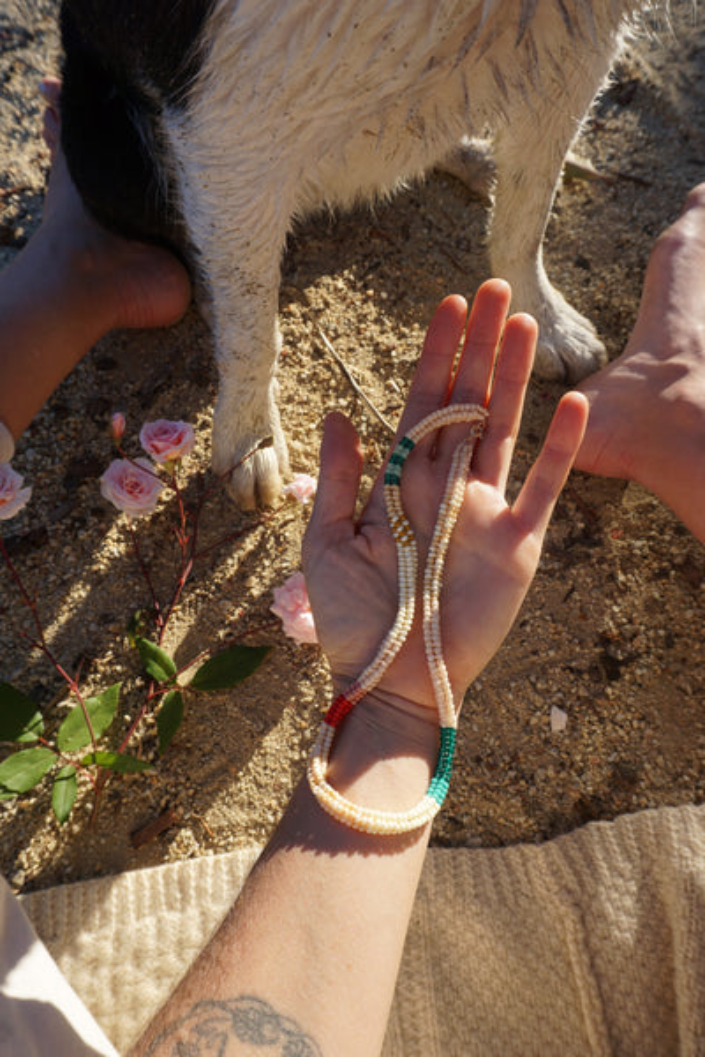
Q: Depth estimate for the beaded necklace at (x=402, y=629), please.
A: 39.1 cm
Q: How long is the beaded necklace at (x=402, y=629)?
A: 18.5 cm
